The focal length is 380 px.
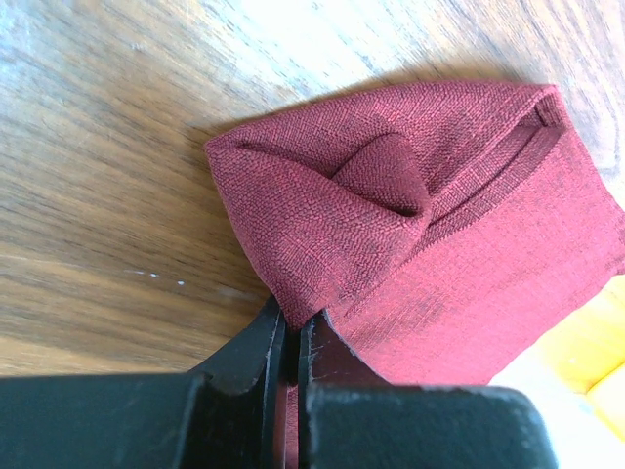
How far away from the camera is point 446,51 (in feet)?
0.397

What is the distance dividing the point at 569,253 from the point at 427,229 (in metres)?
0.109

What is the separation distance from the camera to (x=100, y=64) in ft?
0.301

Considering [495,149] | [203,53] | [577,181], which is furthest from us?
[577,181]

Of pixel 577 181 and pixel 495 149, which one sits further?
pixel 577 181

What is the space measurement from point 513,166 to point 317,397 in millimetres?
146

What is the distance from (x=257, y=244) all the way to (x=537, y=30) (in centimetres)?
11.9

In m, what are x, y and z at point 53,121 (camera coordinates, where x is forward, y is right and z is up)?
(0.095, -0.067, 0.029)

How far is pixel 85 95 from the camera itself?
9.4cm

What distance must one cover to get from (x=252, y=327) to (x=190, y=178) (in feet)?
0.162

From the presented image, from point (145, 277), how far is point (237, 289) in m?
0.034

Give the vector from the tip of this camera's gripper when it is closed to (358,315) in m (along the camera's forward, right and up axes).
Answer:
(0.024, 0.026, -0.011)

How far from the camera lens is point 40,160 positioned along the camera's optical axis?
9.9 centimetres

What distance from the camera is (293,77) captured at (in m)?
0.109

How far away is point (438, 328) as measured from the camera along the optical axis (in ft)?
0.684

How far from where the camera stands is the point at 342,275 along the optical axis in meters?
0.122

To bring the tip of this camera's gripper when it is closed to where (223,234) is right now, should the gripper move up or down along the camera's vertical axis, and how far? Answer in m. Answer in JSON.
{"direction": "up", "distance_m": 0.026}

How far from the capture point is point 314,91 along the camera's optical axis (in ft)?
0.374

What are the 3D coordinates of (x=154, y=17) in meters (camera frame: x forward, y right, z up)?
(0.090, -0.039, 0.053)

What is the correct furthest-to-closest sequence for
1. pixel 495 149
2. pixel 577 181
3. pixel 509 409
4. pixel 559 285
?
1. pixel 559 285
2. pixel 577 181
3. pixel 495 149
4. pixel 509 409

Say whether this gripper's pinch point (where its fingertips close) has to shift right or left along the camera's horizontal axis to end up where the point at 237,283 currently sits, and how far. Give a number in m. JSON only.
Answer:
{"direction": "left", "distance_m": 0.023}

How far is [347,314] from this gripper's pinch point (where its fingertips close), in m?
0.029

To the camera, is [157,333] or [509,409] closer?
[509,409]

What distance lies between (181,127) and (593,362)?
1.361 feet

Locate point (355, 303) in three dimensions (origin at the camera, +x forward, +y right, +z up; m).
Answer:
(0.163, 0.016, -0.028)

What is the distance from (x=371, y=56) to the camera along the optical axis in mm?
114

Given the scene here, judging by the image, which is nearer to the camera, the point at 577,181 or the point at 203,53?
the point at 203,53
